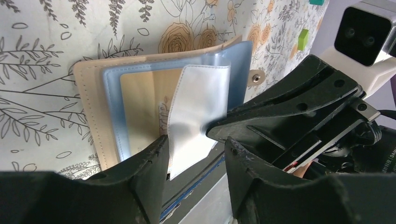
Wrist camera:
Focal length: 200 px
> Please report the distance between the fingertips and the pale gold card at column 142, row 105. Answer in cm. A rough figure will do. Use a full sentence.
The pale gold card at column 142, row 105 lies roughly 5 cm from the fingertips.
